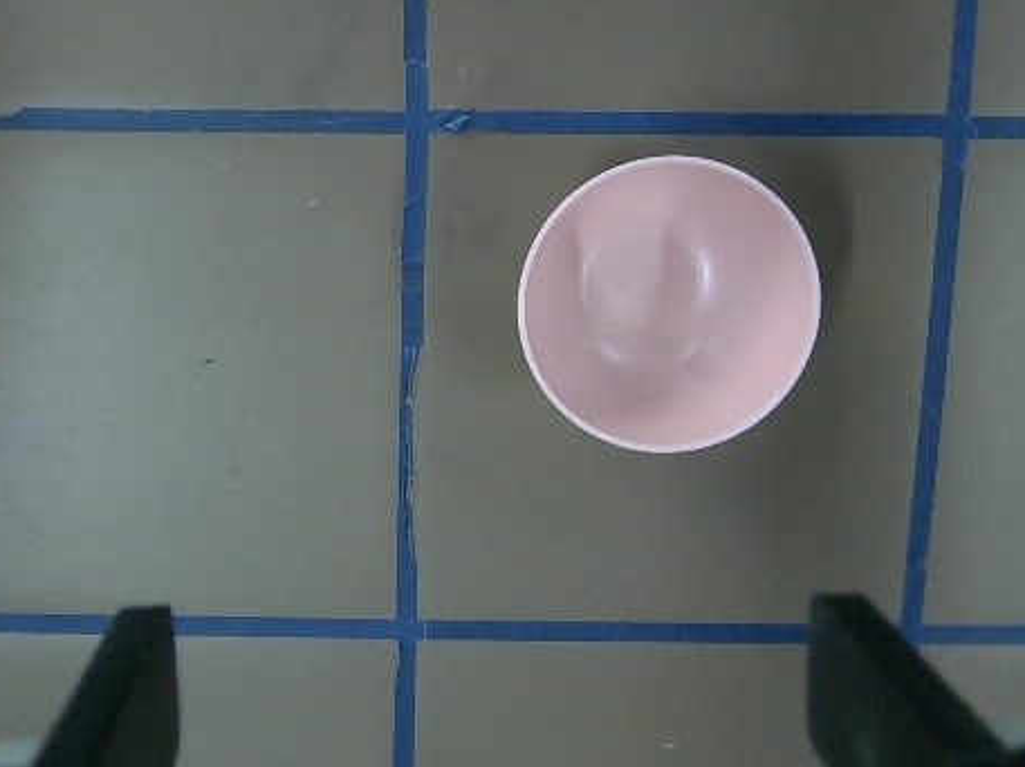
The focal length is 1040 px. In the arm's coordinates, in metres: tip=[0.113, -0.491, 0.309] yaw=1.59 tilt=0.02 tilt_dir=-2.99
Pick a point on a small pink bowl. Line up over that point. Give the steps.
Small pink bowl: pixel (669, 290)
Going straight down, the gripper lands at: (443, 323)
Gap right in the image ≈ 0.099 m
Gap up in the image ≈ 0.014 m
Image right, in the arm's axes = (cos(yaw), sin(yaw)) = (cos(1.59), sin(1.59)) = (-0.019, 1.000)
Image up, in the arm's axes = (-sin(yaw), cos(yaw)) = (-1.000, -0.019)
Move = gap right * image right + gap up * image up = 0.099 * (-0.019, 1.000) + 0.014 * (-1.000, -0.019) = (-0.016, 0.099) m
New position = tip + move = (0.113, -0.491) + (-0.016, 0.099) = (0.097, -0.392) m
Length of the move = sqrt((-0.016)^2 + 0.099^2) = 0.100 m
Lined up to begin with (within 0.02 m)? 0.100 >= 0.02, so no
